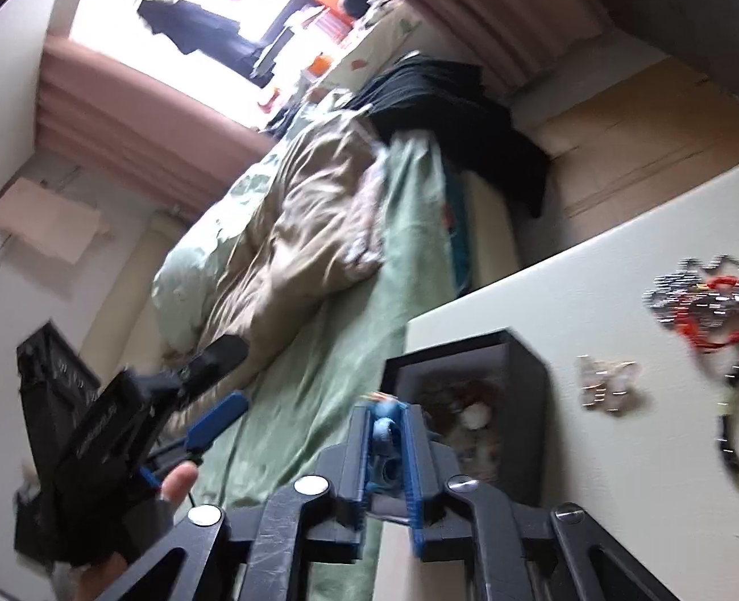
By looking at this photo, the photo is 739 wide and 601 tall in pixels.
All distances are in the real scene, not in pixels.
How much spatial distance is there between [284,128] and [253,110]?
798mm

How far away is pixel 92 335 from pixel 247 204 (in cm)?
135.4

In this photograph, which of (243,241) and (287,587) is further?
(243,241)

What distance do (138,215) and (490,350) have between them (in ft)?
8.583

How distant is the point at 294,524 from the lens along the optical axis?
61mm

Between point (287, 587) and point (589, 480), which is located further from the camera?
point (589, 480)

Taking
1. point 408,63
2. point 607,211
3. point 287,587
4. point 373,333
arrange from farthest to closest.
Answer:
point 408,63
point 607,211
point 373,333
point 287,587

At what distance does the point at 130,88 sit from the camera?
1317 millimetres

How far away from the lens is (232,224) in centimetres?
125.4

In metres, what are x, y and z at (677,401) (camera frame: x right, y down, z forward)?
(0.165, 0.050, 0.127)

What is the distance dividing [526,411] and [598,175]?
886 millimetres

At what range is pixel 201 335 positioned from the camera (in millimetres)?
1283

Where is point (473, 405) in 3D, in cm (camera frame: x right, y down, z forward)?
(6.8, 6.7, 21.3)

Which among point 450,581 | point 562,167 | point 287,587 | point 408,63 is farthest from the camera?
point 408,63

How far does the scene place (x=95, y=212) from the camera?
1731 mm

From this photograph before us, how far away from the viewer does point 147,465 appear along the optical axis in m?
0.178

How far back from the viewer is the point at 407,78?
0.865 meters

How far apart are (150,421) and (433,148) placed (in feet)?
2.209

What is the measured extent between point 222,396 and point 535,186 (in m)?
0.993

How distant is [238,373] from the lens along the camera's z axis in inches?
25.95

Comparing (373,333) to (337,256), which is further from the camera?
(337,256)

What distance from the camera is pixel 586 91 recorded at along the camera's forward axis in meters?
0.912

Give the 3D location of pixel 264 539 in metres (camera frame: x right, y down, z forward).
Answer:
(-0.022, 0.047, 0.055)
